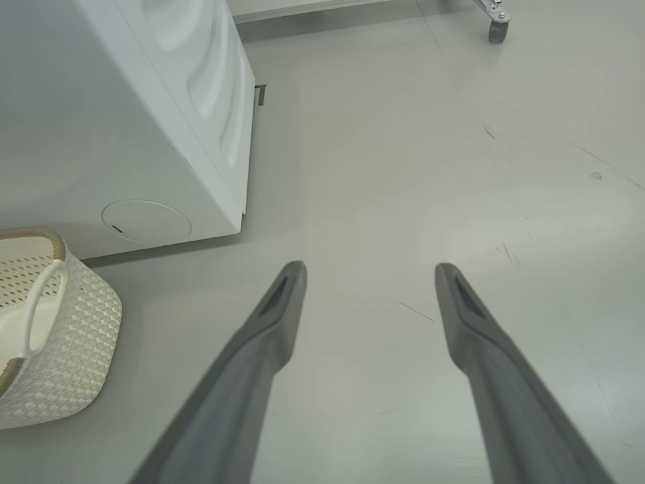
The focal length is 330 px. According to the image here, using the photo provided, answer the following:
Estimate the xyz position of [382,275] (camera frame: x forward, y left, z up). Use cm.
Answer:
(45.7, -8.3, -4.6)

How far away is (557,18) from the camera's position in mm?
745

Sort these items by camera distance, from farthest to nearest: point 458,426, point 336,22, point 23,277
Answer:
point 336,22 → point 23,277 → point 458,426

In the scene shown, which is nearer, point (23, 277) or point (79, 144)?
point (79, 144)

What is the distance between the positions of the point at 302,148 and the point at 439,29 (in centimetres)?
50.7

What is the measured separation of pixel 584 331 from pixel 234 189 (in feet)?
1.656

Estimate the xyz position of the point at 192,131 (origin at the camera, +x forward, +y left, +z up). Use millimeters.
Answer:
(400, 151, 129)

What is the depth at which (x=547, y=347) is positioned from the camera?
369mm

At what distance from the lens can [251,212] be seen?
1.839 ft

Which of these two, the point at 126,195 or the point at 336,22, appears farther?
the point at 336,22

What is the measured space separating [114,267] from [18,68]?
0.330 m

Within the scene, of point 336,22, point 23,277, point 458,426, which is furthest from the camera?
point 336,22

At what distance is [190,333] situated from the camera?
0.461m

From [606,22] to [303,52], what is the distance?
2.441 ft

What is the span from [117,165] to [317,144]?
0.340 metres

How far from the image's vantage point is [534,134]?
55.4 centimetres

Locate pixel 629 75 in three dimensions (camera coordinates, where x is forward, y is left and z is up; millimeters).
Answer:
(598, -626, 342)

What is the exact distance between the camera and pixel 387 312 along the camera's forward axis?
16.82 inches

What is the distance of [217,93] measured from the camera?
49.0cm

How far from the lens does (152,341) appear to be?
46.5cm

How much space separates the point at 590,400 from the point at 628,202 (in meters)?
0.313

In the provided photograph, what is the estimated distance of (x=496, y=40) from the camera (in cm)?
71.8
